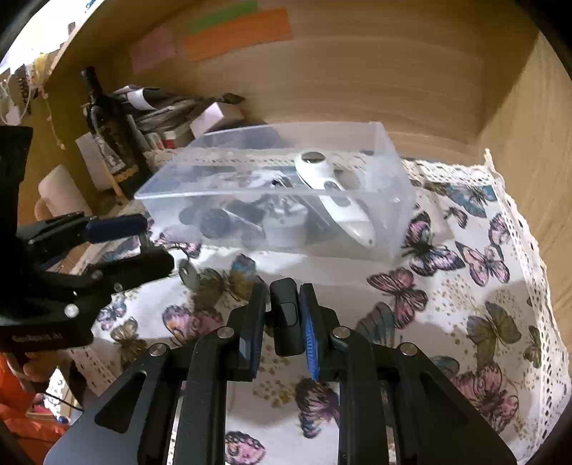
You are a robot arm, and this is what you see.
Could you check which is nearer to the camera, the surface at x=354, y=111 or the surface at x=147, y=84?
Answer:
surface at x=354, y=111
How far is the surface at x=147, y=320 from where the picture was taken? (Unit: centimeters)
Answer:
17.0
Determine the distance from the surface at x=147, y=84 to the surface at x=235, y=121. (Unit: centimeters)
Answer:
27.1
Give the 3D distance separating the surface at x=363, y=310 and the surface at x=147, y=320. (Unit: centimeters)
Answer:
19.0
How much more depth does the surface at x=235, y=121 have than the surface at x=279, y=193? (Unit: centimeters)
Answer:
20.3
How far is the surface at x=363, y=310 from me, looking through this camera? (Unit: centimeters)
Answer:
15.4
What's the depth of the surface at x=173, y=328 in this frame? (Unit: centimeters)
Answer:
16.4
